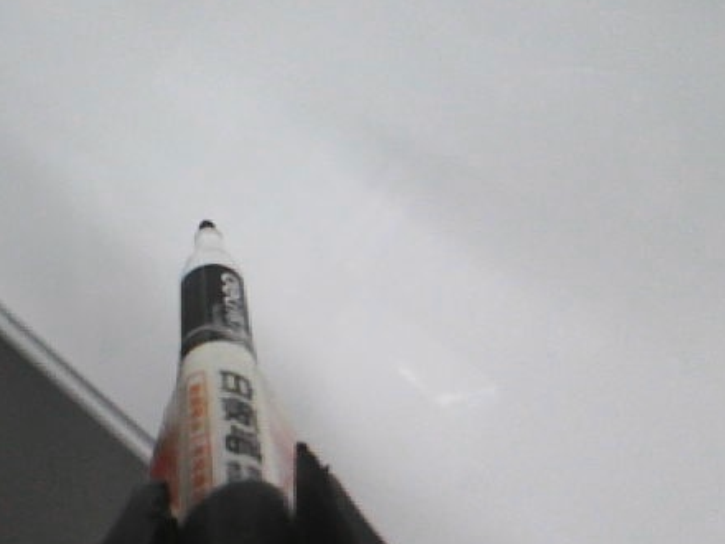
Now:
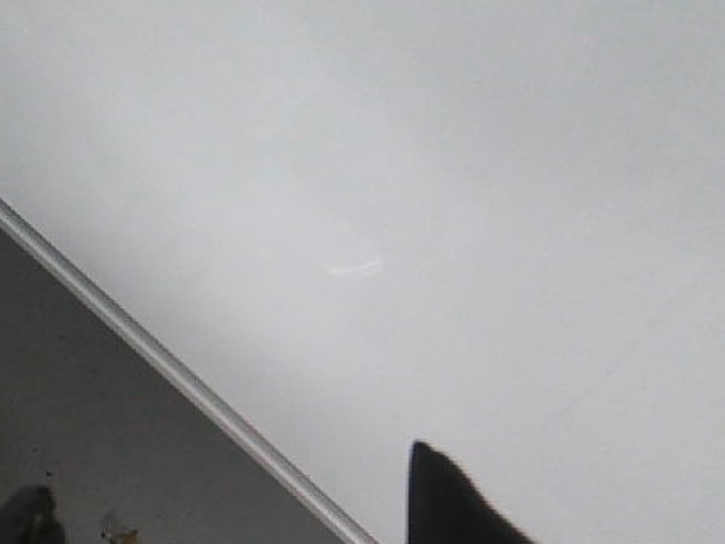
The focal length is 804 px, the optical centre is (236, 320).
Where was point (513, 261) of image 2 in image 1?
[701, 431]
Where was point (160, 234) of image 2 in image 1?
hidden
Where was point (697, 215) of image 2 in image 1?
out of view
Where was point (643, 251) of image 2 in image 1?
out of view
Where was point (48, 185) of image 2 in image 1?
[130, 358]
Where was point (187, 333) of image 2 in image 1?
hidden
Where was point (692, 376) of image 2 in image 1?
out of view
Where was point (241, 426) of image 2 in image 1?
out of view
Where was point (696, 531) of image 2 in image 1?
out of view
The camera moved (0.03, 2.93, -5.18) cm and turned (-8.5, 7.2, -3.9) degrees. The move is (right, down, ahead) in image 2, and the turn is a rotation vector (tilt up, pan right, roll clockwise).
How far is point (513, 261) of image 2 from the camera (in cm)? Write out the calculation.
Match in image 1: (701, 431)
Lens distortion: small
Corrected for the turn = (701, 431) rotated by (8.5, -7.2, 3.9) degrees = (566, 334)
Disparity in y = 334 - 261 = 73 px
Pixels from centre = 334 - 320 = 14 px
Depth = (focal length * move down - pixels from centre * move ahead) / disparity = (804 * 2.93 - 14 * (-5.18)) / 73 = (2355.72 - (-72.52)) / 73 = 2428.24 / 73 = 33.3 cm
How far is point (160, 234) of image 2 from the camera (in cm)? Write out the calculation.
Match in image 1: hidden, so can't triangulate
Depth: about 42.9 cm
